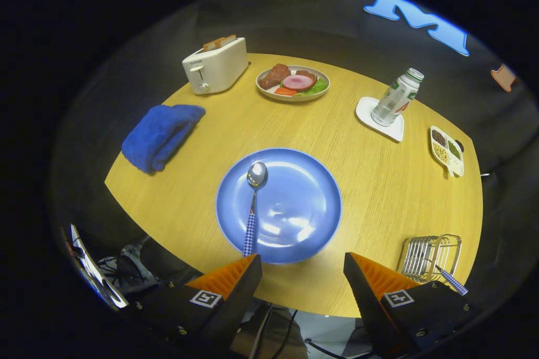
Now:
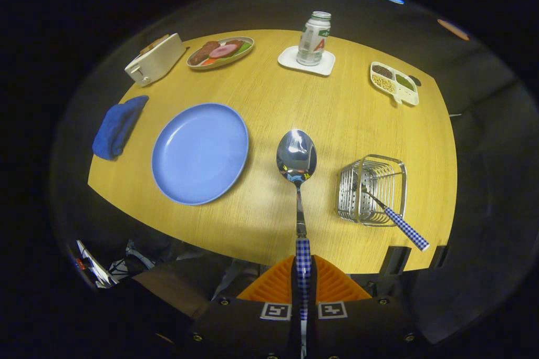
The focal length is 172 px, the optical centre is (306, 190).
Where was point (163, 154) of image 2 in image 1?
[233, 193]
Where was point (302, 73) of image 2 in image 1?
[378, 135]
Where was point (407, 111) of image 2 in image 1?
[455, 182]
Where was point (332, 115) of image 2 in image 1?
[403, 186]
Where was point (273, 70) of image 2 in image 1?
[351, 124]
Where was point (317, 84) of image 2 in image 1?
[391, 150]
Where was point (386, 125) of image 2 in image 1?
[440, 197]
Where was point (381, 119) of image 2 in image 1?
[437, 191]
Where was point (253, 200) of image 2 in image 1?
[330, 263]
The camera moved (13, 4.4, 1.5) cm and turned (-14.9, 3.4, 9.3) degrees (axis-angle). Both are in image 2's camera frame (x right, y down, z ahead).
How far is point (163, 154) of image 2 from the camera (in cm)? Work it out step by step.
Match in image 1: (233, 193)
Lens distortion: too large to triangulate
Depth ≈ 24.5 cm
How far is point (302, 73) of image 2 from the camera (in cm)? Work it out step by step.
Match in image 1: (378, 135)
Lens distortion: too large to triangulate
Depth ≈ 31.4 cm
